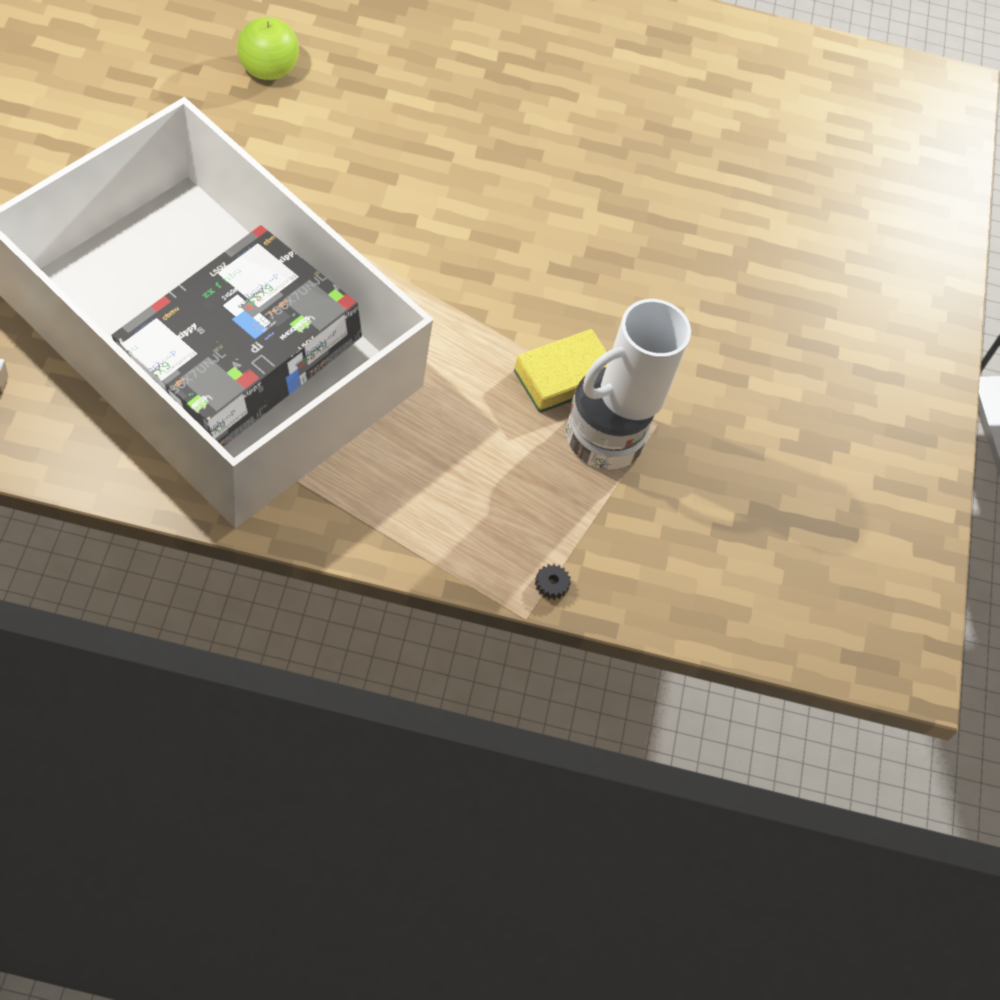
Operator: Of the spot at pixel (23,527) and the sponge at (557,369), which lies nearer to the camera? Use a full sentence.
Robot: In the depth comparison of the spot at pixel (23,527) and the sponge at (557,369), the closer one is the sponge at (557,369).
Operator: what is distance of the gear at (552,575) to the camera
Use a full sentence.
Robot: From the viewpoint of this photo, the gear at (552,575) is 1.59 metres away.
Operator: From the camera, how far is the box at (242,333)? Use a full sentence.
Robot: The z-distance from the camera to the box at (242,333) is 1.59 metres.
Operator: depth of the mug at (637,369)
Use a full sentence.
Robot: The image puts the mug at (637,369) at a depth of 1.55 metres.
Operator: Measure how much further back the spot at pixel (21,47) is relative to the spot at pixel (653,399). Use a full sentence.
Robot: Behind the spot at pixel (653,399), at a greater camera distance, sits the spot at pixel (21,47), by 0.27 metres.
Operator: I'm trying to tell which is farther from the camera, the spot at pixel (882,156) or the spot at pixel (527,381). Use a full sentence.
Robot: In terms of distance to the camera, between the spot at pixel (882,156) and the spot at pixel (527,381) the larger belongs to the spot at pixel (882,156).
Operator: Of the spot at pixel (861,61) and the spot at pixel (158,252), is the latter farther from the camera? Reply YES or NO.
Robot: NO.
